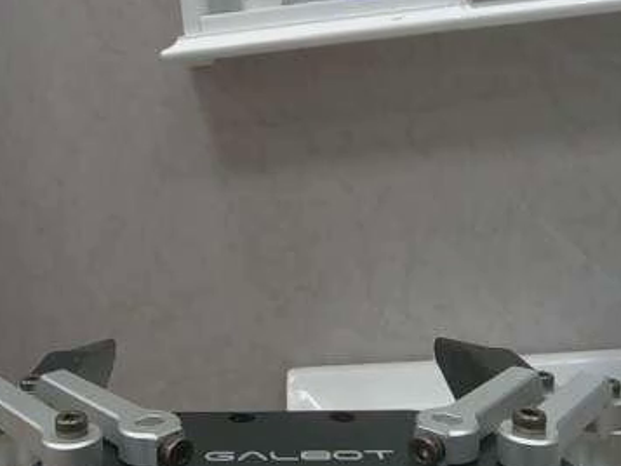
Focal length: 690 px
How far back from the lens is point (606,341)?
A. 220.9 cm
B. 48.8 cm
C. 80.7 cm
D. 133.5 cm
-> C
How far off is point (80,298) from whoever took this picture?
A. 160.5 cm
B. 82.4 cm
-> B
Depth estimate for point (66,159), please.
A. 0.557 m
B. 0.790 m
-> B
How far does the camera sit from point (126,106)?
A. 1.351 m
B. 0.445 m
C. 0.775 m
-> C
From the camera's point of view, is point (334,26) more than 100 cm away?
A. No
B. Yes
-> A
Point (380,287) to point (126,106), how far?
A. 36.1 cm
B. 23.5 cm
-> A
